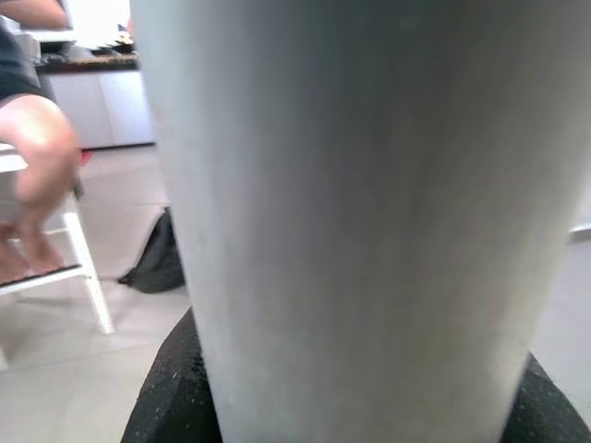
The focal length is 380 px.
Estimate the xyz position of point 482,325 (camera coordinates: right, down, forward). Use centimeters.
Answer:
(2.9, 1.7, 6.0)

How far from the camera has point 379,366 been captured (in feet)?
0.20

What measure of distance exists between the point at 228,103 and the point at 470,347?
0.05 metres

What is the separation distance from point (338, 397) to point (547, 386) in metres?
0.04

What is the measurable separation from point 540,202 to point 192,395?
63 millimetres

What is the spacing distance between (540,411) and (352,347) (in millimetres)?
34

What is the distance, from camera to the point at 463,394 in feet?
0.21

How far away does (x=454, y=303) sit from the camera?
5.8 cm

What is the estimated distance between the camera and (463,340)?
6.0 cm

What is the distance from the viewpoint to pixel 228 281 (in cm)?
6.2

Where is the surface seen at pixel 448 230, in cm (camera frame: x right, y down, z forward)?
(2.2, 0.1, 5.5)

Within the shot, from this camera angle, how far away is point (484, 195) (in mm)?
54

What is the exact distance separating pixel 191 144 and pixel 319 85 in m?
0.02

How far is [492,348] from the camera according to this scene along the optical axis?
63mm

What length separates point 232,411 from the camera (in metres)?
0.07

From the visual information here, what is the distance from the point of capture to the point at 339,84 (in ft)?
0.17

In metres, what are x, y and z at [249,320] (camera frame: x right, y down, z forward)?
(-0.008, 0.016, 0.062)
